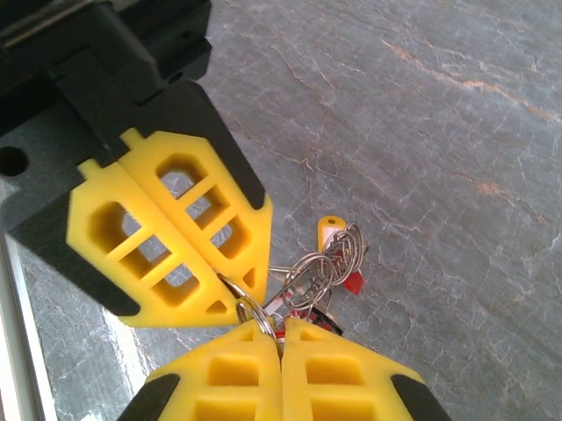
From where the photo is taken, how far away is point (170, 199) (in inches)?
3.35

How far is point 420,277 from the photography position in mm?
253

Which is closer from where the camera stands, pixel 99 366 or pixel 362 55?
pixel 99 366

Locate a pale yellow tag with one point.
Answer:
(328,231)

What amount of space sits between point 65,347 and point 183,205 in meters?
0.225

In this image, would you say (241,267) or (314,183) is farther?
(314,183)

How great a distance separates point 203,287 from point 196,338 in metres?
0.168

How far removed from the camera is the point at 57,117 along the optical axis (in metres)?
0.072

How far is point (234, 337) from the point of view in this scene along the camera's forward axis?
0.079m

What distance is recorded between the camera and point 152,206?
0.272ft

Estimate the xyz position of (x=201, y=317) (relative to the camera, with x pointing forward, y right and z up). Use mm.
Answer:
(97, -23, -31)

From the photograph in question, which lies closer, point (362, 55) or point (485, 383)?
point (485, 383)

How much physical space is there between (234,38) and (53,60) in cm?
33.4

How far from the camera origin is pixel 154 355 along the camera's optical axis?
0.238 meters

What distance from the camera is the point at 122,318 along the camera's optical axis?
0.086 metres

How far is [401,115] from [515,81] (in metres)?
0.120

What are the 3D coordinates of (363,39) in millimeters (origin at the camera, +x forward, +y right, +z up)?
(358, 82, 177)

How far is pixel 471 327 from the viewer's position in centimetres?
23.7
